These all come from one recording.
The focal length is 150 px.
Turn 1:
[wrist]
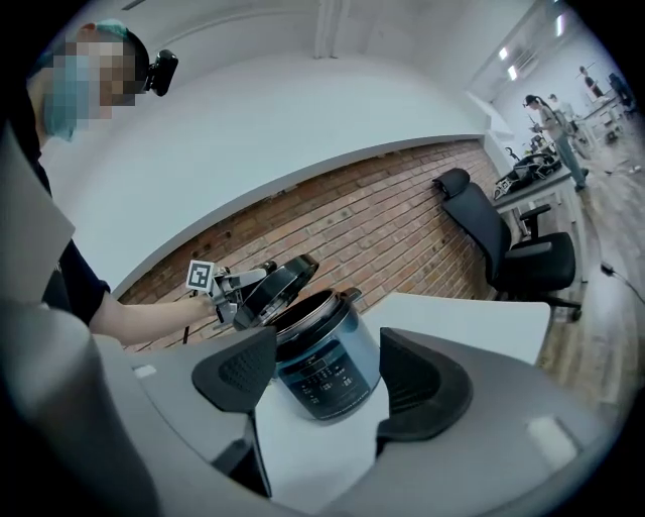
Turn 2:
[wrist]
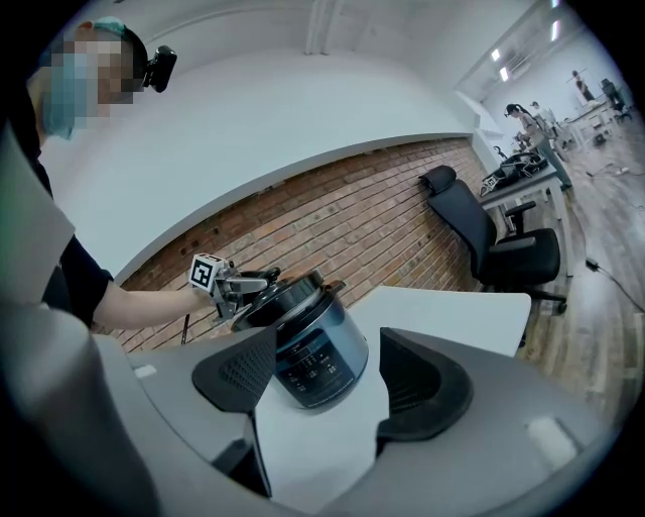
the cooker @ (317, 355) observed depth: 0.218m.
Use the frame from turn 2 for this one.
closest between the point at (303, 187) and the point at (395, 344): The point at (395, 344).
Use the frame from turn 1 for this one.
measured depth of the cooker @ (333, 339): 0.218m.
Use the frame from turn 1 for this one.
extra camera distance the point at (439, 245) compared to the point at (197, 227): 0.255m.
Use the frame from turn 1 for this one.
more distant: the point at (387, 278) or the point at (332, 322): The point at (387, 278).
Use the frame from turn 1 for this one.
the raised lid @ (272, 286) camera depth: 0.245m.
